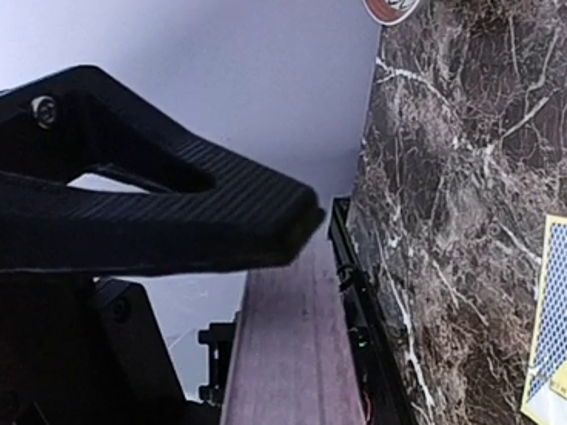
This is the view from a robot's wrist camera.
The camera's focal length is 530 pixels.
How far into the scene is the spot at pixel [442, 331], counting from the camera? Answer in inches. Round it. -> 13 inches
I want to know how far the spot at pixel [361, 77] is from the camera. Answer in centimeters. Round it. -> 54 centimeters
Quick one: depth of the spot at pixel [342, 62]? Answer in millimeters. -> 524 millimeters
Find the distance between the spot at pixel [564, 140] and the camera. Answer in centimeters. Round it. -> 22 centimeters
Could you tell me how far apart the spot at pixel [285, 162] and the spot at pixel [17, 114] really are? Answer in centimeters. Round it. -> 49 centimeters
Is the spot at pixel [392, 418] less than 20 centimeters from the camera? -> no
